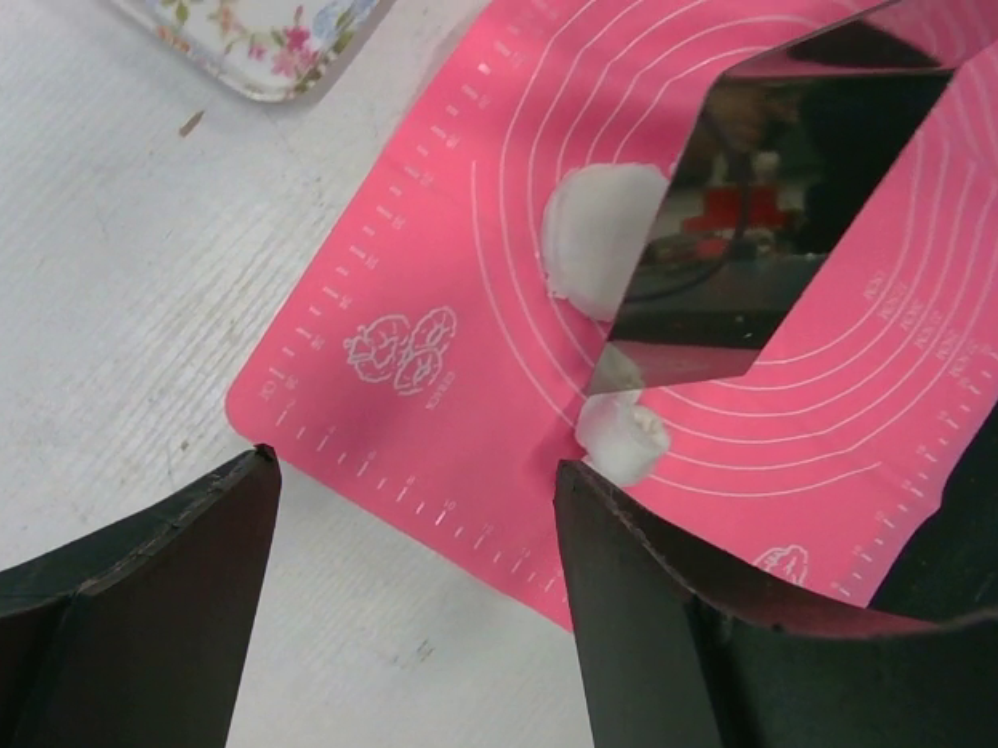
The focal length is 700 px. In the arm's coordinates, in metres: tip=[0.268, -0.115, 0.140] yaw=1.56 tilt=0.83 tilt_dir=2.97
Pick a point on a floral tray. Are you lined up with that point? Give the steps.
Floral tray: at (268, 44)
Where the gripper would land, going straight down: (372, 410)
Error right in the picture ≈ -0.041 m
Error up in the picture ≈ 0.142 m
Picture right, in the arm's axes = (cos(yaw), sin(yaw)) = (cos(1.56), sin(1.56)) = (0.011, 1.000)
Picture up, in the arm's axes = (-sin(yaw), cos(yaw)) = (-1.000, 0.011)
Move = error right × picture right + error up × picture up = -0.041 × (0.011, 1.000) + 0.142 × (-1.000, 0.011) = (-0.142, -0.039) m
Goal = tip + move = (0.268, -0.115) + (-0.142, -0.039) = (0.126, -0.154) m
Distance to move = √((-0.142)² + (-0.039)²) = 0.147 m
Lined up (within 0.02 m)? 0.147 ≥ 0.02, so no
